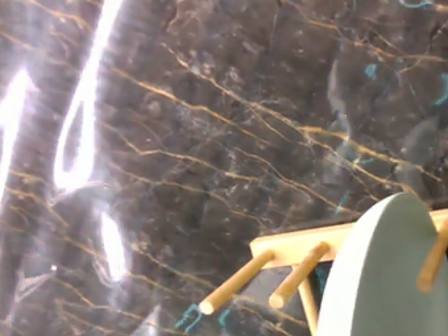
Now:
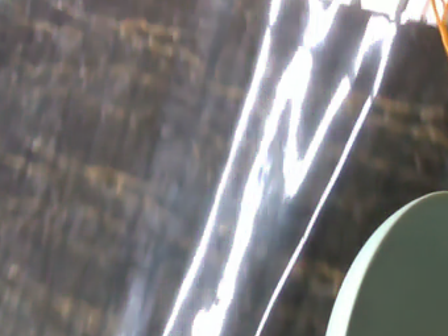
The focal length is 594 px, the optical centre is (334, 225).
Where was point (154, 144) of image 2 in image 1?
out of view
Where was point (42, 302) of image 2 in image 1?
out of view
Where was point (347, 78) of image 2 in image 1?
out of view
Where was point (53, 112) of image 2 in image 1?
out of view
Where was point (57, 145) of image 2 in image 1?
out of view
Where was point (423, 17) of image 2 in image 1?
out of view
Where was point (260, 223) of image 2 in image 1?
out of view
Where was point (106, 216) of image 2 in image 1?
out of view
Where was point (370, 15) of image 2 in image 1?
out of view
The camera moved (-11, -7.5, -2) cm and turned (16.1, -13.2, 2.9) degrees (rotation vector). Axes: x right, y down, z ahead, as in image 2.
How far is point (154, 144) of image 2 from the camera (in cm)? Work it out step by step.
In image 1: out of view, so can't triangulate
Estimated depth ≈ 57.1 cm
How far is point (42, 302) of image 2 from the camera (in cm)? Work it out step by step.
In image 1: out of view, so can't triangulate
Estimated depth ≈ 65.2 cm
